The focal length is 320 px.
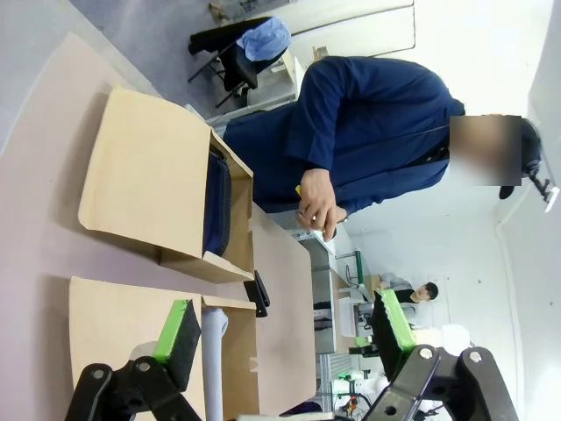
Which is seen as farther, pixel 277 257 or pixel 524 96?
pixel 524 96

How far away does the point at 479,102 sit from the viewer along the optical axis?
2651 millimetres

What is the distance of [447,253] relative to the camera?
3.611m

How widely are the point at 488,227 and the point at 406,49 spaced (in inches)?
100.93

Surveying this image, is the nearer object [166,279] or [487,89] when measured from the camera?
[166,279]

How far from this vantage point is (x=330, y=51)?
2.641 metres

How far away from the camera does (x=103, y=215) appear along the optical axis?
34.6 cm

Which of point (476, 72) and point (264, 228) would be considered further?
point (476, 72)

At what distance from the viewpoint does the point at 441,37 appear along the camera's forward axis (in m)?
2.186

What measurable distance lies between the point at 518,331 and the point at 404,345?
3.921 m

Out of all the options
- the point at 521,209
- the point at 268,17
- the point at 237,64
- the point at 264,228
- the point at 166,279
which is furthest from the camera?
the point at 521,209

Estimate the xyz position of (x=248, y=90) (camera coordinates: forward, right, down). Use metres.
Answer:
(2.978, -0.316, -1.234)

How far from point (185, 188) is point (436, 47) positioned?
277.5cm

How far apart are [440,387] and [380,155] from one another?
0.782 metres

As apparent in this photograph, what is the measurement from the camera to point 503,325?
2.818m

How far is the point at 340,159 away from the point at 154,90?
141.4cm

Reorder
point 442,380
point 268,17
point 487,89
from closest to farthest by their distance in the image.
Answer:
point 442,380 < point 268,17 < point 487,89

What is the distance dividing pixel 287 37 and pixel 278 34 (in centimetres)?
8.1

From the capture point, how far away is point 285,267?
1.026m

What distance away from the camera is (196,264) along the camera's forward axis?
495mm

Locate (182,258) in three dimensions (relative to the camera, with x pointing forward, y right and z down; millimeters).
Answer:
(475, -152, 67)

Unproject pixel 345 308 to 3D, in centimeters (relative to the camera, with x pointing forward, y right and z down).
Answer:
(243.3, 52.4, 74.3)

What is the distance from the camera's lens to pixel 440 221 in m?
3.889
